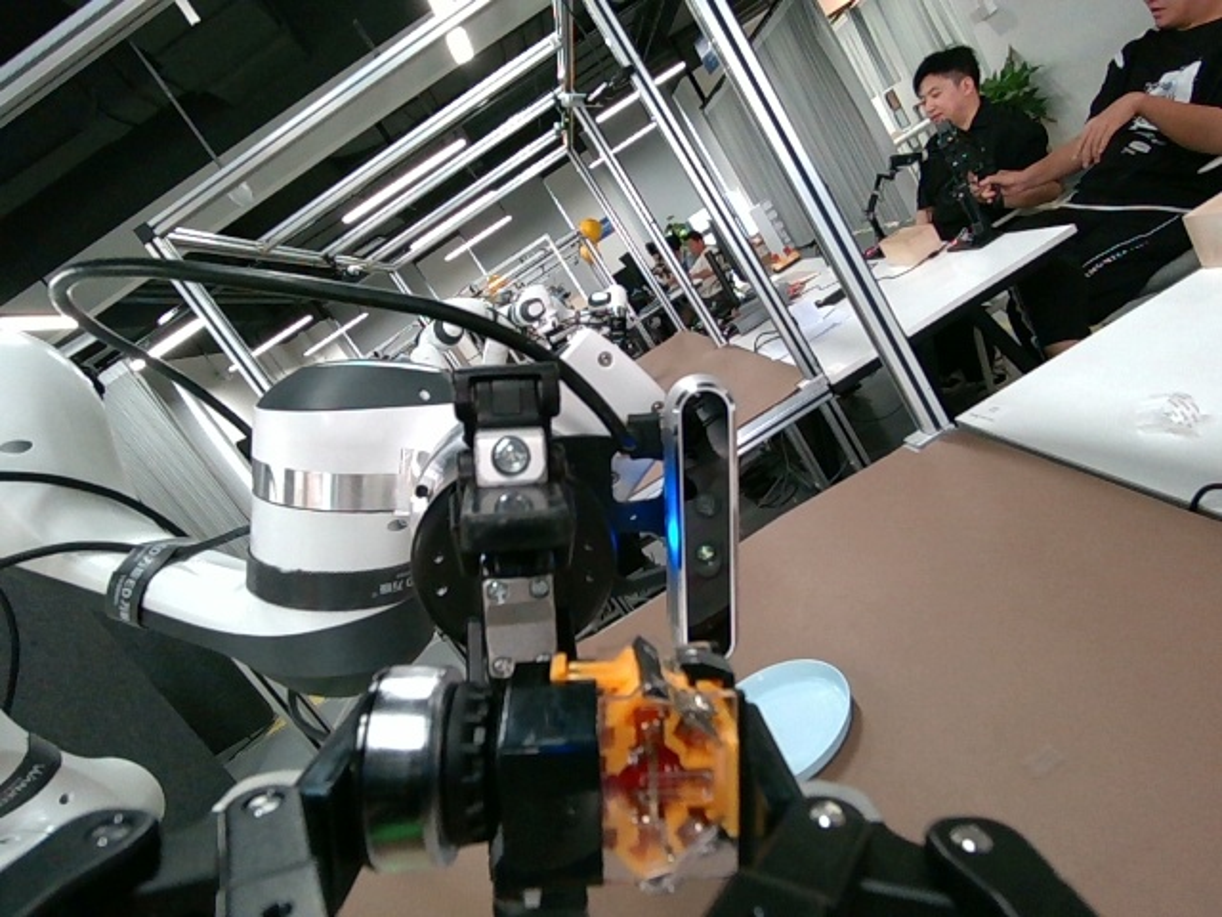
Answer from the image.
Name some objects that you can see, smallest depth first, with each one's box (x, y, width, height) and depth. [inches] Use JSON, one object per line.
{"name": "light blue plate", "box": [739, 659, 113, 122], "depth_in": 31.1}
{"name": "cardboard box", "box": [880, 224, 61, 43], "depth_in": 95.1}

